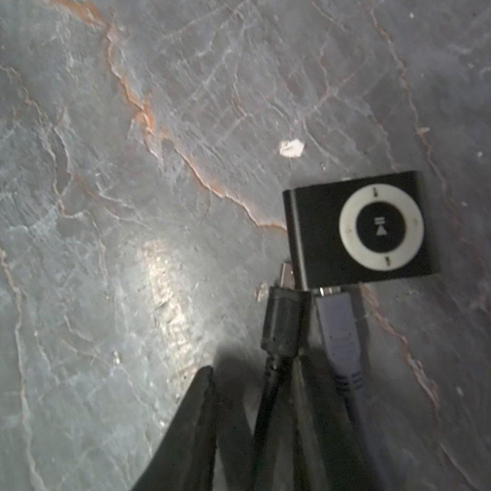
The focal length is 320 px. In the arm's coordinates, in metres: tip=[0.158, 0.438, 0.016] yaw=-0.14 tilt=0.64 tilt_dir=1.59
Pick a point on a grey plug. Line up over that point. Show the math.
Grey plug: at (339, 329)
Where the gripper would land: (252, 386)
Offset right in the picture: about 0.027 m
Offset up in the picture: about 0.018 m
Picture right, in the arm's axes = (cos(yaw), sin(yaw)) = (cos(-0.14), sin(-0.14)) = (0.990, -0.140)
Picture up, in the arm's axes = (-sin(yaw), cos(yaw)) = (0.140, 0.990)
Move = offset right * picture right + offset up * picture up = 0.027 * (0.990, -0.140) + 0.018 * (0.140, 0.990) = (0.029, 0.014) m
Target = tip + move = (0.158, 0.438) + (0.029, 0.014) = (0.187, 0.452) m
Distance to move = sqrt(0.029^2 + 0.014^2) = 0.032 m
Lined up before the move (within 0.02 m)? 0.032 >= 0.02, so no
